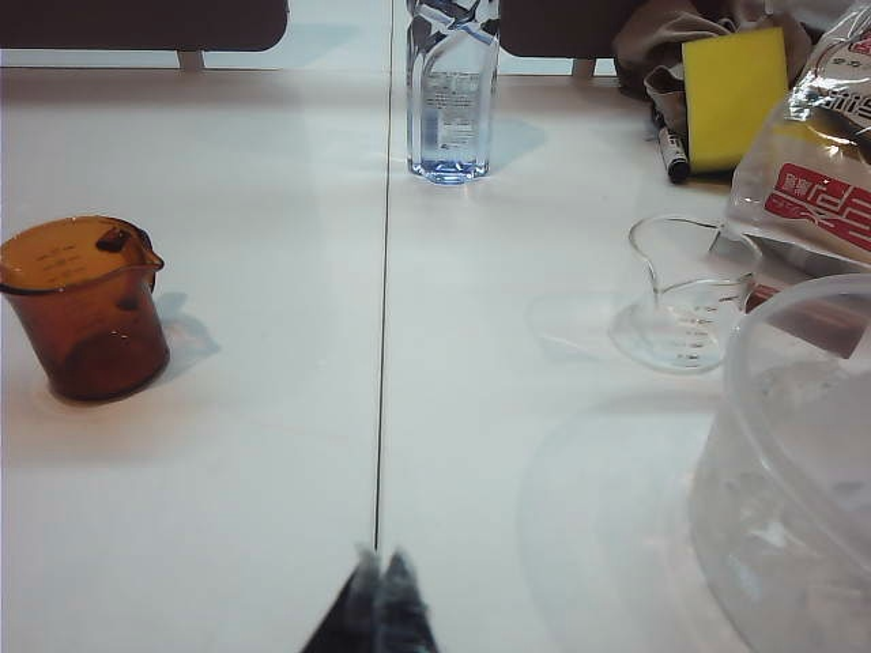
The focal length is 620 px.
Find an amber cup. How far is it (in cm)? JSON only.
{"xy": [86, 306], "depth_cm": 24.2}
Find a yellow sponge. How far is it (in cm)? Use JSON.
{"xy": [735, 95], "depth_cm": 45.4}
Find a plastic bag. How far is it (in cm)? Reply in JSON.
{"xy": [817, 163], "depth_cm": 33.6}
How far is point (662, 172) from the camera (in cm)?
47.8
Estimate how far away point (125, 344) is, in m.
0.263
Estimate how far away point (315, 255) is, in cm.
37.0
